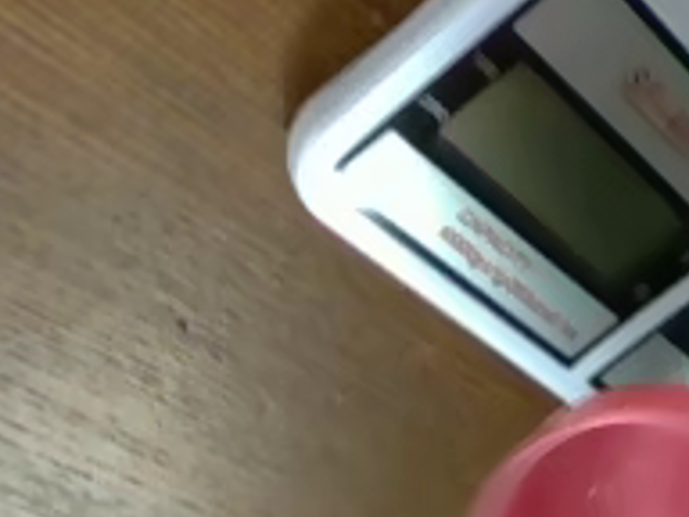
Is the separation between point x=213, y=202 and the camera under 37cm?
Yes.

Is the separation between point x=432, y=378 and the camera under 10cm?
No.

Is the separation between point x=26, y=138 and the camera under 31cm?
Yes.

